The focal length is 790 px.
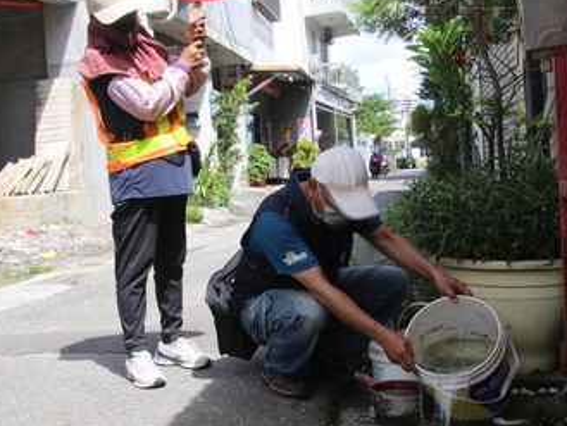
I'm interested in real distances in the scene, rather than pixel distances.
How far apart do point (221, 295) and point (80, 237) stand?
787 cm

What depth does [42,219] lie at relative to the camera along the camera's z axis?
36.4 feet

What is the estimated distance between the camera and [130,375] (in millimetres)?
3798

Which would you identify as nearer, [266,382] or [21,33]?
[266,382]

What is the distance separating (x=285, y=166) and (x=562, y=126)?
27.3m

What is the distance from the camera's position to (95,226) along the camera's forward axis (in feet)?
40.6

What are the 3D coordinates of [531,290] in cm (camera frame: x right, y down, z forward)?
(108, 34, 360)

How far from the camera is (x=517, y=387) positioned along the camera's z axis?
11.8 feet

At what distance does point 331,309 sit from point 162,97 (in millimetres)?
1185

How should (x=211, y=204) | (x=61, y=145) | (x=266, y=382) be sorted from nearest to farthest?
(x=266, y=382), (x=61, y=145), (x=211, y=204)

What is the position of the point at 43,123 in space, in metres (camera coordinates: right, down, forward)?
(-3.88, -1.46, 12.56)

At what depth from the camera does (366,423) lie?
331cm

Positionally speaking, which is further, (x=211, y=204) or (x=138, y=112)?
(x=211, y=204)

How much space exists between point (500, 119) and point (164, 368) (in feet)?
10.8

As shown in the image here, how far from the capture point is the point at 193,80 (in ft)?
12.2

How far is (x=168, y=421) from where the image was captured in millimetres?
3288

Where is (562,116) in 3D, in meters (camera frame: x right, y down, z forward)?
(1.16, -0.40, 3.47)

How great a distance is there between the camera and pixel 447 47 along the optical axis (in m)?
5.68

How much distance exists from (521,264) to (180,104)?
66.7 inches

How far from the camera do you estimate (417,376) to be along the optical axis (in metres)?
3.03

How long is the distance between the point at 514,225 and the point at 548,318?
47 centimetres

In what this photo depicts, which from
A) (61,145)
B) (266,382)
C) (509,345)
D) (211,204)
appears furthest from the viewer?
(211,204)
